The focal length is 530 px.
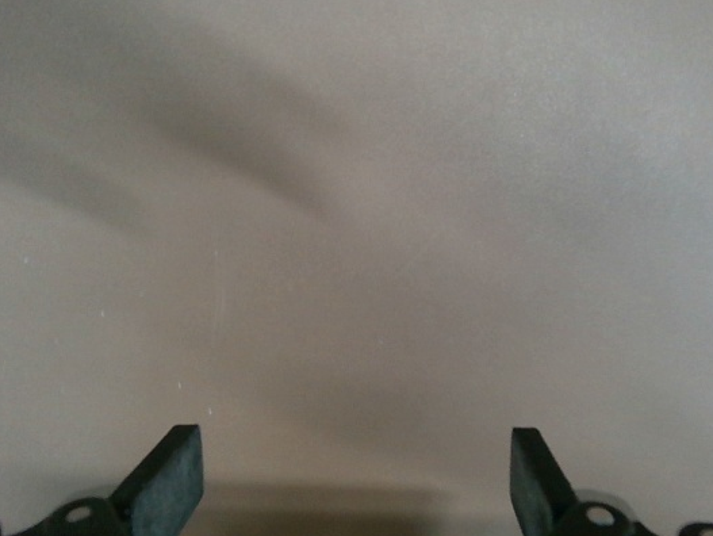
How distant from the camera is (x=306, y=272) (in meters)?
0.273

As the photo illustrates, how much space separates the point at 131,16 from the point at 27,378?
20.2 cm

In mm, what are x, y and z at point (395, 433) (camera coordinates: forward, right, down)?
(341, 26, 107)

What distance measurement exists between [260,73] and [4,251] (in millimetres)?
149

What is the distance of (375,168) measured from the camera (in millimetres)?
246

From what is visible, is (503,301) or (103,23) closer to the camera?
(103,23)

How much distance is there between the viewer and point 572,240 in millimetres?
273

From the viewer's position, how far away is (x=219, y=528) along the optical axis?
1.236 feet

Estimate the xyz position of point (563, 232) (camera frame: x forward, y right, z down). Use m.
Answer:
(0.270, 0.109, -0.019)

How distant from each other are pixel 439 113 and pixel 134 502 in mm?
188

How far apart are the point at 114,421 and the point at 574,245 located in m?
0.281

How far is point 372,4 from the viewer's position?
0.209 meters

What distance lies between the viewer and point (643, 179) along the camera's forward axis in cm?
25.7

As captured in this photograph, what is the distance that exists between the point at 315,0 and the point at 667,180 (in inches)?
7.62

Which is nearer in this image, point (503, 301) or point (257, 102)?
point (257, 102)

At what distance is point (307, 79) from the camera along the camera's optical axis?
0.731ft

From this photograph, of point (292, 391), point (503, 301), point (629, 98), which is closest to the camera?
point (629, 98)

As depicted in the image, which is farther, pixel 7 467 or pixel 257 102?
pixel 7 467

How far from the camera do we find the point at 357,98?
228 mm

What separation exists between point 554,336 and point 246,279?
18.1 centimetres

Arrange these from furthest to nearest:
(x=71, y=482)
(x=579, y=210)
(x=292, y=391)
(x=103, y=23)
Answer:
(x=71, y=482)
(x=292, y=391)
(x=579, y=210)
(x=103, y=23)

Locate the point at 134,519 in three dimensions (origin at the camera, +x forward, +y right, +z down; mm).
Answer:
(120, -49, 56)

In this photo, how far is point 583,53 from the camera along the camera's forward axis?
8.79 inches
